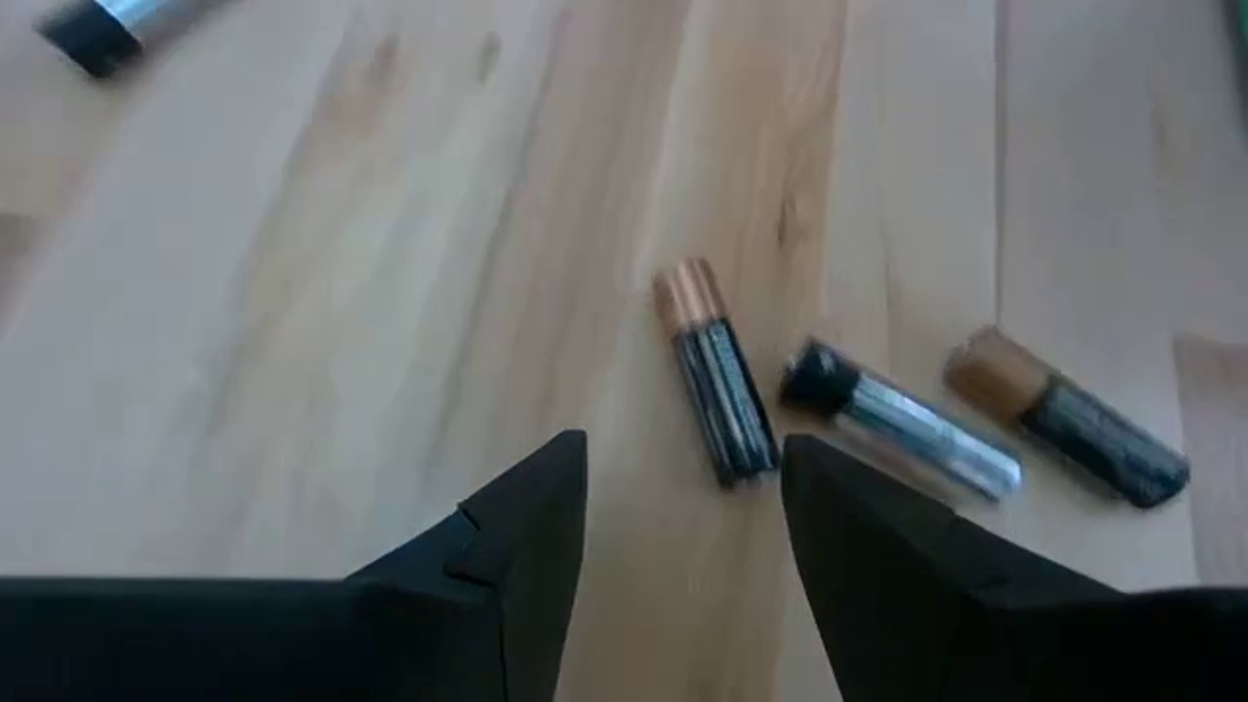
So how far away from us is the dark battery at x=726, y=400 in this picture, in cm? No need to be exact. about 13 cm
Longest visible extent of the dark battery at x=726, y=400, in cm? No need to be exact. about 5 cm
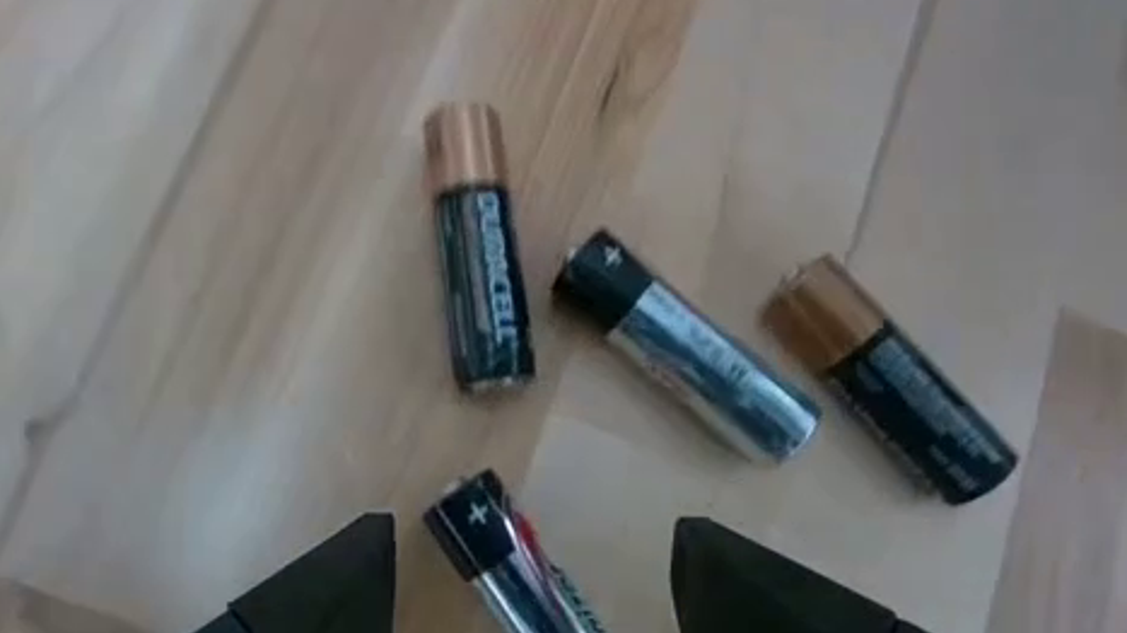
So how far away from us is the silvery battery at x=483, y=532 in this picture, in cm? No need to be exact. about 12 cm
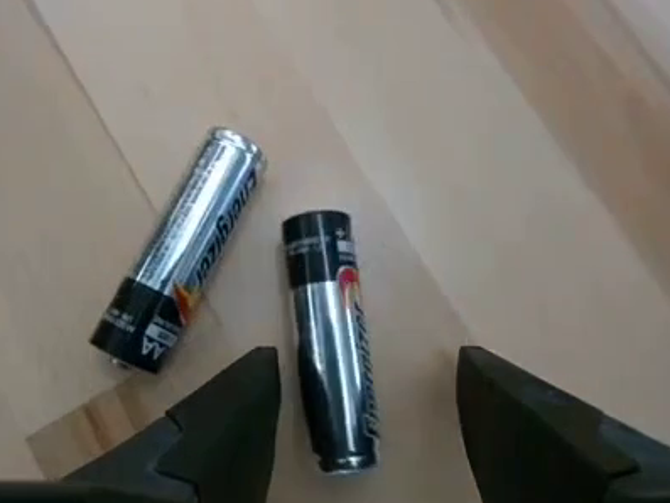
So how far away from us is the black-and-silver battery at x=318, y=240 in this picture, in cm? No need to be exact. about 10 cm
